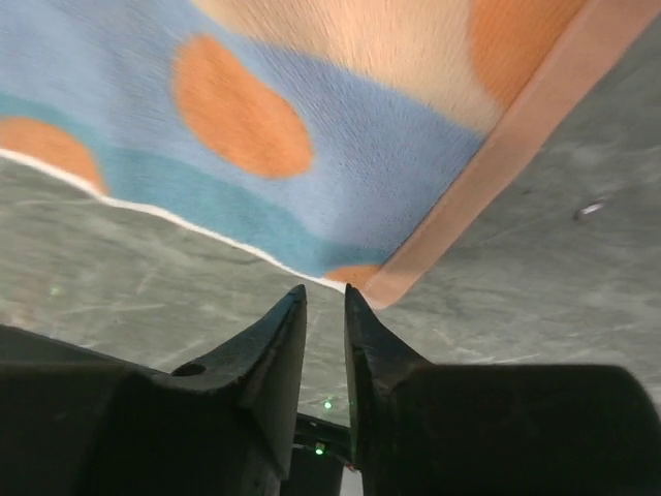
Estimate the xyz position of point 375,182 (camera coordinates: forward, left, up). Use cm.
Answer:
(13.2, -1.2, 2.1)

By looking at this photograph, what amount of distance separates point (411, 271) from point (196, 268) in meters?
0.100

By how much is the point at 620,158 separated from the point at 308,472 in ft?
1.044

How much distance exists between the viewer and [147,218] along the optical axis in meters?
0.168

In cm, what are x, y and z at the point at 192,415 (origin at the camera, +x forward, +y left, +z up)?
(4.5, 1.6, -1.9)

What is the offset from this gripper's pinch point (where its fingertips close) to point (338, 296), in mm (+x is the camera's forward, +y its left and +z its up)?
(39, -5, -5)

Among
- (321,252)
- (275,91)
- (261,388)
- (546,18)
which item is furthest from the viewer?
(321,252)

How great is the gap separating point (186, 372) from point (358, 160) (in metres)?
0.080

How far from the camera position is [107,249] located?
0.193m

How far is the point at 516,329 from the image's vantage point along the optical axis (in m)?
0.183

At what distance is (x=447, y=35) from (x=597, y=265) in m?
0.100

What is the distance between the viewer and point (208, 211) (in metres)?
0.158

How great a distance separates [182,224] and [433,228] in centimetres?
10.1

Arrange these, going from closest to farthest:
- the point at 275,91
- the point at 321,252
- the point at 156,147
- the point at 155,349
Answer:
the point at 275,91
the point at 156,147
the point at 321,252
the point at 155,349

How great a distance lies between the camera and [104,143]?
0.140 m

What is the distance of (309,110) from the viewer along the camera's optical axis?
11.5 cm

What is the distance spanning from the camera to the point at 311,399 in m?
0.302

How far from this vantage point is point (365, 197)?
13.7 centimetres

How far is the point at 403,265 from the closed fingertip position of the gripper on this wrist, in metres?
0.035

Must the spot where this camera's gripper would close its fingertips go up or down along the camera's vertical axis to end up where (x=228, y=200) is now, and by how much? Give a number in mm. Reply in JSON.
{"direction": "up", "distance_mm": 35}

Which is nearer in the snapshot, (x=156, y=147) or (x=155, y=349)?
(x=156, y=147)

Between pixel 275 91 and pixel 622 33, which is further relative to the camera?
pixel 275 91

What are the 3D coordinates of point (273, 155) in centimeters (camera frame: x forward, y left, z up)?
(13.1, 2.1, 2.9)

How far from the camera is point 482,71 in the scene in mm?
99

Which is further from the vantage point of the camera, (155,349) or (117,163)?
(155,349)

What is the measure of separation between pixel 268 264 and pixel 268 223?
27 millimetres

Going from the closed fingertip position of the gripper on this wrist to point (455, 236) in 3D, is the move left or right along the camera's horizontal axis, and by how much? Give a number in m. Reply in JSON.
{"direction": "right", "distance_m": 0.047}
